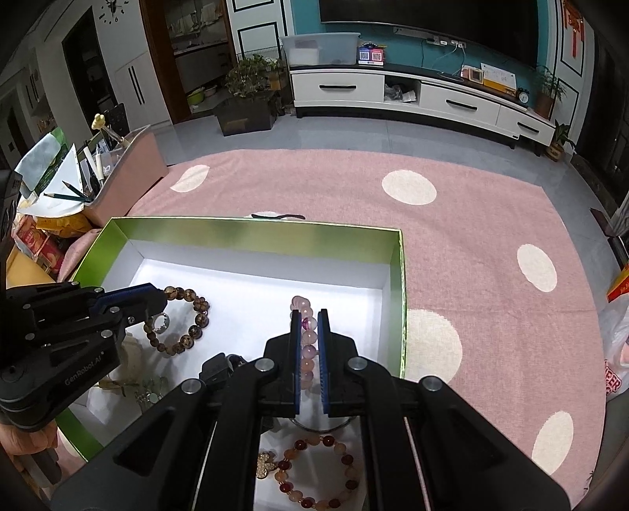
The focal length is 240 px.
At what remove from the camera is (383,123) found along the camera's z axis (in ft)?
4.57

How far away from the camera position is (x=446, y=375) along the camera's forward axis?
0.482ft

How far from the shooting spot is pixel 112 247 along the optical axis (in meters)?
0.19

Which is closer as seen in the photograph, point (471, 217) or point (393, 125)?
point (471, 217)

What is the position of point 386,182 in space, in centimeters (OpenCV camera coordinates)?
(9.6, -9.3, 28.9)

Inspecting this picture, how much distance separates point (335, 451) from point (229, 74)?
1.97m

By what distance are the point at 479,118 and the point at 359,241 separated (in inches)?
68.89

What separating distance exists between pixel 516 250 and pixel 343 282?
21.3 cm

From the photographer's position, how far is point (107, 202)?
0.882ft

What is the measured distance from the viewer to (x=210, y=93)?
8.300 ft

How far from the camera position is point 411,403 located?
0.06 metres

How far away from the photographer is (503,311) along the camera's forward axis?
168 mm

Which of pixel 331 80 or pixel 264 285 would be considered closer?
pixel 264 285

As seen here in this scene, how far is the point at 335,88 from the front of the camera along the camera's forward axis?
50.35 inches

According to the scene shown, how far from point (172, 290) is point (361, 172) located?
261mm

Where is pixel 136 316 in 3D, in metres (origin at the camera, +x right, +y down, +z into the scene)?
(-0.113, 0.040, 0.123)

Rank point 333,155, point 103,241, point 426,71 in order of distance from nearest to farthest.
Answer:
point 103,241, point 333,155, point 426,71

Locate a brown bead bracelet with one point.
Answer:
(185, 320)
